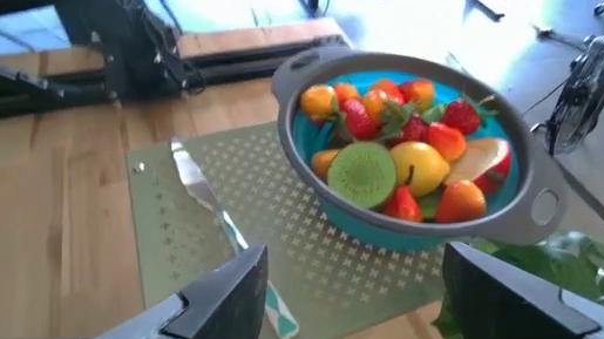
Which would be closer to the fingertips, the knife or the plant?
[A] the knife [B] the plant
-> [A] the knife
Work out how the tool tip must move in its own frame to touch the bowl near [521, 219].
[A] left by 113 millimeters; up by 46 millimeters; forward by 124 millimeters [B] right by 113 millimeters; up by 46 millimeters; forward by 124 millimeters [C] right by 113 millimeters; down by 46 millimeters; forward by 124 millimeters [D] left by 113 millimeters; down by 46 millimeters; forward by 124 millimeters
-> [C] right by 113 millimeters; down by 46 millimeters; forward by 124 millimeters
